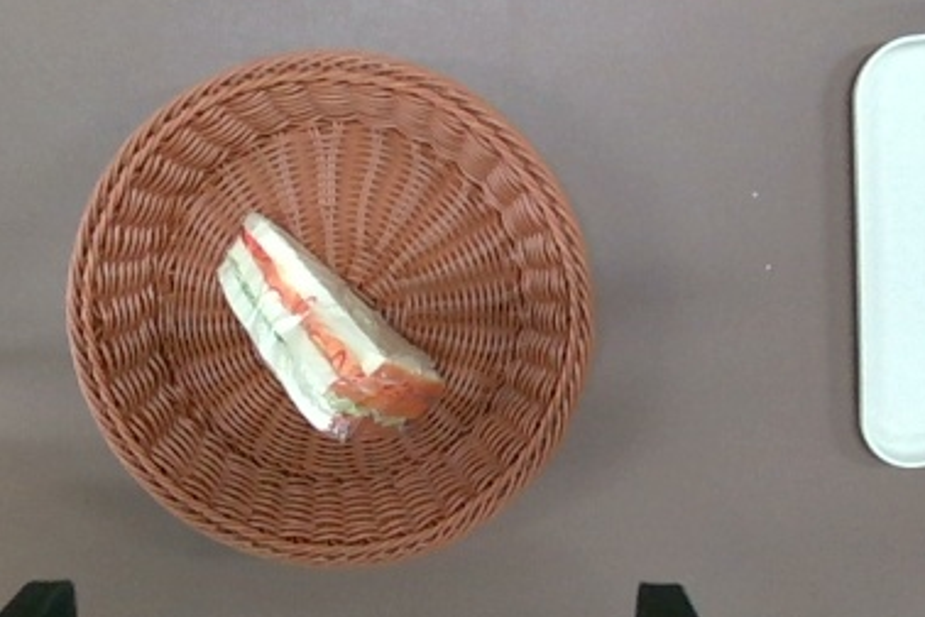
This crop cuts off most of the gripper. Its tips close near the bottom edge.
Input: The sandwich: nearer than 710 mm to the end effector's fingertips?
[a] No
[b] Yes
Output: b
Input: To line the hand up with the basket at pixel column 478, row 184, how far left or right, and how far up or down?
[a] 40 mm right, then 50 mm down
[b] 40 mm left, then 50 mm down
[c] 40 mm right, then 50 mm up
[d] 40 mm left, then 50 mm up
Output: c
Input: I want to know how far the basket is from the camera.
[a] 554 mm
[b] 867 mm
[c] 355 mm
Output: a
